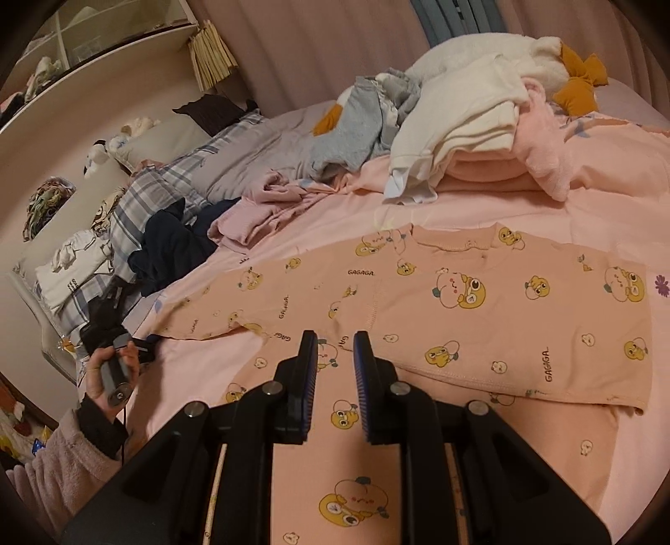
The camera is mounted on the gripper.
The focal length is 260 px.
[INFO] camera range to point <453, 95>: 257 millimeters
[INFO] camera range to the pink bed at <545, 201>: 241 millimeters
[INFO] camera range to point <270, 146>: 814 millimeters
[INFO] camera range to point <262, 310>: 317 millimeters
[INFO] camera range to point <387, 142>: 412 millimeters
[INFO] camera range to point <181, 118>: 947 millimeters
[INFO] distance from camera to point <517, 309>: 181 millimeters
